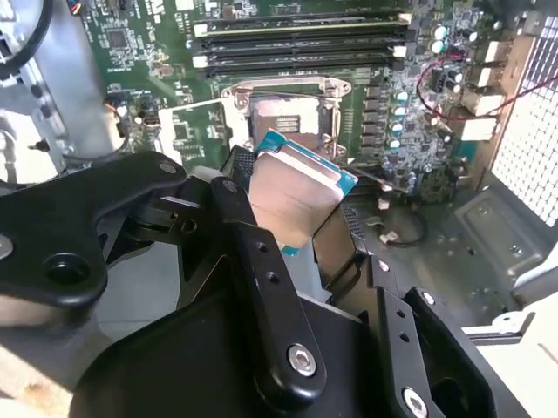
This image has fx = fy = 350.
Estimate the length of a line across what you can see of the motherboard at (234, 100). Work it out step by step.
True size ≈ 28.2 cm
Opposite edges: (106, 100), (461, 100)
Size in the image = 461 − 106 = 355 px
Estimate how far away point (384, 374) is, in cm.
7.2
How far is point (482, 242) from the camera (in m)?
0.25
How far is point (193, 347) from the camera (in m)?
0.06
